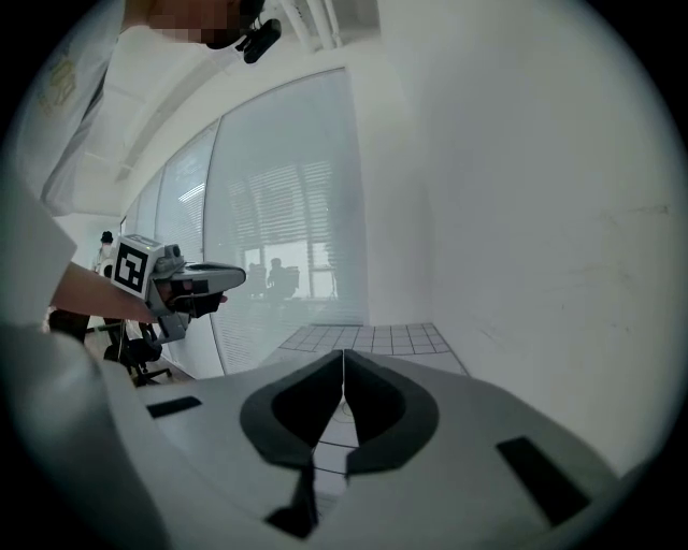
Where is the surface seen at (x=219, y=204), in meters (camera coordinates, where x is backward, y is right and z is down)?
(-0.827, -0.772, -0.422)

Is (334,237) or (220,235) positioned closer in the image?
(334,237)

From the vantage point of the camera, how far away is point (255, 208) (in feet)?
2.52

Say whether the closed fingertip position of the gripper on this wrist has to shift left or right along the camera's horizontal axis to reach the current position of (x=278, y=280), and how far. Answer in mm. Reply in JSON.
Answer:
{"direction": "left", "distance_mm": 310}

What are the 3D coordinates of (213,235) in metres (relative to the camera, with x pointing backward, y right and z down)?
(-0.853, -0.822, -0.229)

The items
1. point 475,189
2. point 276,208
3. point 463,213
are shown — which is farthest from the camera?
point 276,208

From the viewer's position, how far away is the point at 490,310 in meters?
0.25

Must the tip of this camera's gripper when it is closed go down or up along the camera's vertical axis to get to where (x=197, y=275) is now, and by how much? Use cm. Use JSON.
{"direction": "up", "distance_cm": 4.8}

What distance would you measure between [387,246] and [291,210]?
47.3 cm

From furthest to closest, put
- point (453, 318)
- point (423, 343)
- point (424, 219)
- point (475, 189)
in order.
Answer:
1. point (424, 219)
2. point (423, 343)
3. point (453, 318)
4. point (475, 189)

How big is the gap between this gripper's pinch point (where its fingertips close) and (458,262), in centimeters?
43.9

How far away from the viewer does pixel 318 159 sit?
0.68m

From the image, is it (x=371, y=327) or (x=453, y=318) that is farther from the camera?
(x=371, y=327)

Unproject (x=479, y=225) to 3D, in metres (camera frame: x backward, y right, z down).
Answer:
(-0.274, 0.288, -0.099)

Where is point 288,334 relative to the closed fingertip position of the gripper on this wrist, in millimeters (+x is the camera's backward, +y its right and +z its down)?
(-676, -275, 271)

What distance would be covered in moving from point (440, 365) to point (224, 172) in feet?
4.70

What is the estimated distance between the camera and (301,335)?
0.64m

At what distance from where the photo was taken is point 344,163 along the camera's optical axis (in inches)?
25.75

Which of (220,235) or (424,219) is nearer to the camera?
(424,219)

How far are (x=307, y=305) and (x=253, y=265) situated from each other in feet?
1.21

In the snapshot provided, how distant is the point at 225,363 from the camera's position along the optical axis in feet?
3.06

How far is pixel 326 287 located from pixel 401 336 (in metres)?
0.37

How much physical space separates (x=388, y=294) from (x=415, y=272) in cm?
14.4

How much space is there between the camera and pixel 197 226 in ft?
2.91

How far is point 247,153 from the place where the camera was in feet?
2.50

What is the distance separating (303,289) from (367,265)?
0.31m

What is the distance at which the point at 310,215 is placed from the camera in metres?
0.71
